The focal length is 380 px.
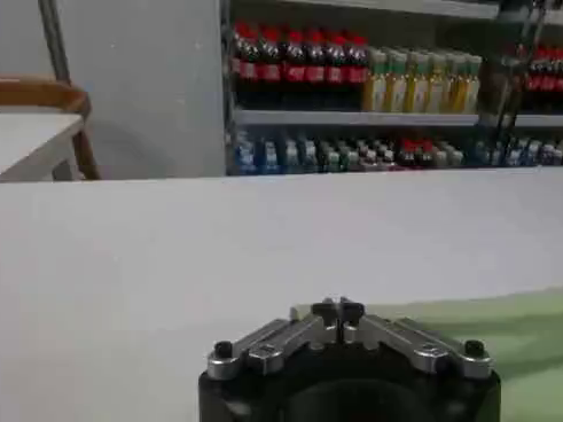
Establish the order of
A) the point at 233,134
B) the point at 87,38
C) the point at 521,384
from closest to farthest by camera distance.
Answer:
the point at 521,384
the point at 233,134
the point at 87,38

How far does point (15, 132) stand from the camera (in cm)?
70.3

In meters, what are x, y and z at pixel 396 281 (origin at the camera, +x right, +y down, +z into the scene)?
(0.102, 0.063, 0.328)

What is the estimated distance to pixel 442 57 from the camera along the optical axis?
1260 millimetres

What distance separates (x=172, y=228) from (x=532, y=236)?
398mm

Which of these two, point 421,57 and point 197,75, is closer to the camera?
point 421,57

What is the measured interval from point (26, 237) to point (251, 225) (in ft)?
0.706

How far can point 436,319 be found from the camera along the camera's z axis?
28.3 centimetres

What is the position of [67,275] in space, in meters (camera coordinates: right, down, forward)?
(-0.179, 0.054, 0.331)

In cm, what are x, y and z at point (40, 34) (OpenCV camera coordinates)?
(-92.7, -68.0, 154.9)

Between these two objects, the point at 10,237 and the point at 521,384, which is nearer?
the point at 521,384

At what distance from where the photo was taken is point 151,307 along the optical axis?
0.295 metres

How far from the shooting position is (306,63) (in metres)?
1.197

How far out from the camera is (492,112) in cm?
129.1

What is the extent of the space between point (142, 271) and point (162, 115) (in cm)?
153.2

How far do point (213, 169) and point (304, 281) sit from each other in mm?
1601

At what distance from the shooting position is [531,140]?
1.562 m

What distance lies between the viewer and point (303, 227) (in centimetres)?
41.2

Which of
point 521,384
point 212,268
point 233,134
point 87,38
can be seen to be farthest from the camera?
point 87,38

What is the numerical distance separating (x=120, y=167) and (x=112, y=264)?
1.613 m

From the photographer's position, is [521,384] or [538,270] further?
[538,270]

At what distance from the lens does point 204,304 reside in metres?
0.299

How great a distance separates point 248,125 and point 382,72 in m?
0.531
